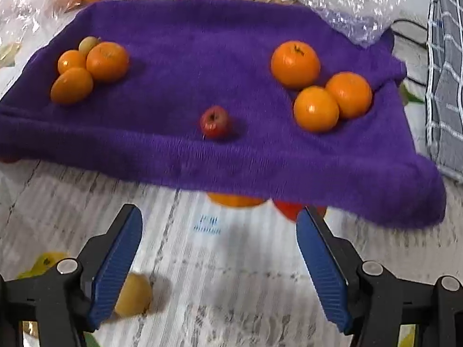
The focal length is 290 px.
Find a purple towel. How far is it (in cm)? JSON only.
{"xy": [203, 29], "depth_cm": 30.9}
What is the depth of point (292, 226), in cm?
17.1
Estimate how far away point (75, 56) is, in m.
0.247
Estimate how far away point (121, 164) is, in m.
0.184
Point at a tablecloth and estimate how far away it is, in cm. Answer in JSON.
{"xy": [259, 333], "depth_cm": 12.8}
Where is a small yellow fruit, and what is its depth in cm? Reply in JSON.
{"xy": [133, 295], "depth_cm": 12.8}
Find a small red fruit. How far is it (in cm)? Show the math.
Pixel: (214, 121)
Endpoints: (201, 129), (229, 117)
Apparent size = sqrt((229 - 201)^2 + (129 - 117)^2) = 30 px
True size: about 2.1 cm
Depth = focal length * true size / apparent size = 290 * 2.1 / 30 = 20.3 cm
